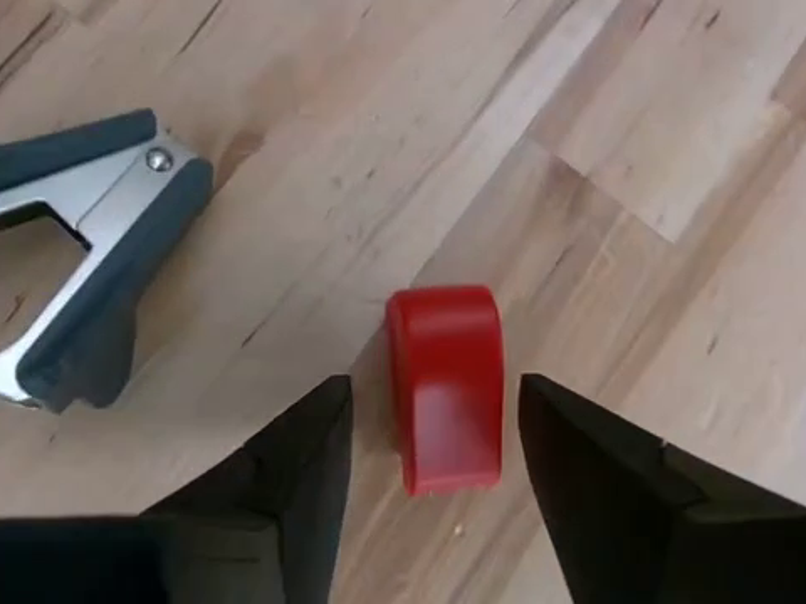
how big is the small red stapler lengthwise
~3.8 centimeters

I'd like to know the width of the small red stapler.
~2.0 centimeters

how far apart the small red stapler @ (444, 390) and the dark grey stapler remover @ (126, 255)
~6.2 centimeters

